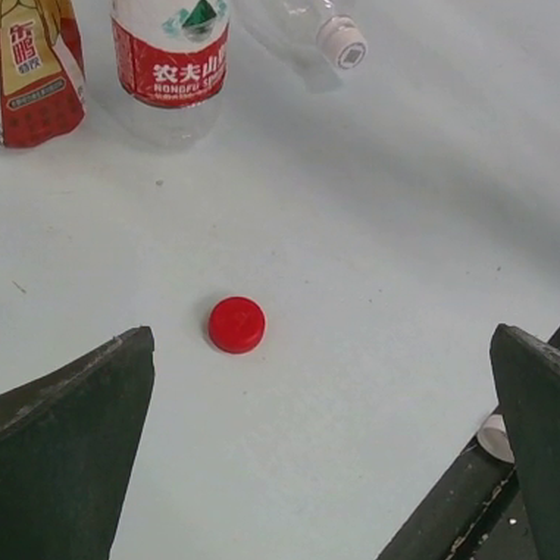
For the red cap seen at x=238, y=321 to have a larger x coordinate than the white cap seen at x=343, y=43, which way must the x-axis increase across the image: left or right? left
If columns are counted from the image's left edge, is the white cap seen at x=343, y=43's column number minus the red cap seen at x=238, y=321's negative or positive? positive
